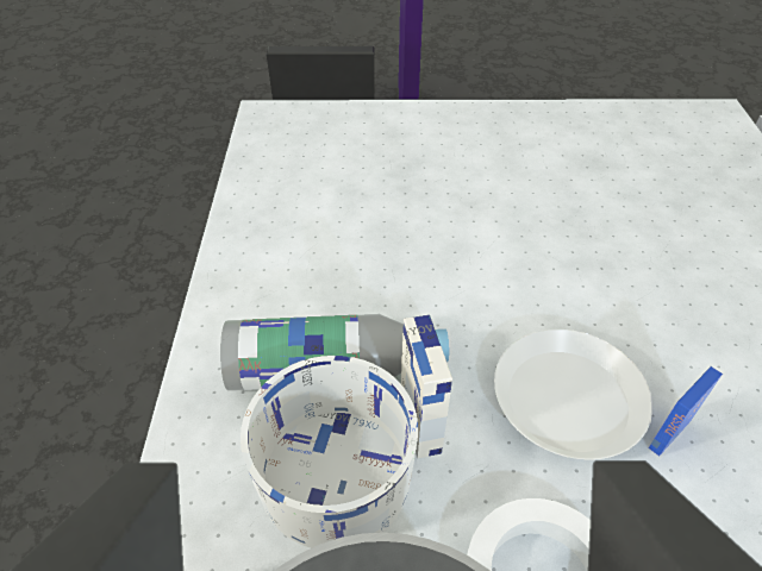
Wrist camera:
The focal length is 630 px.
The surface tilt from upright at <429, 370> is 90°.
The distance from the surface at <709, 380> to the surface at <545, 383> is 135 mm.
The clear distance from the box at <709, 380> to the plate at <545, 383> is 8 mm.
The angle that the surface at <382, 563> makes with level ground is 90°.
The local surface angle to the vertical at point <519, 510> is 90°.
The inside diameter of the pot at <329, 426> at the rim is 120 mm.
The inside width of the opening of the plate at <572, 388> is 133 mm.
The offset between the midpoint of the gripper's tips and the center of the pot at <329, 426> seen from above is 202 mm.
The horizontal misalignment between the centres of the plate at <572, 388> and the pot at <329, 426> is 217 mm.
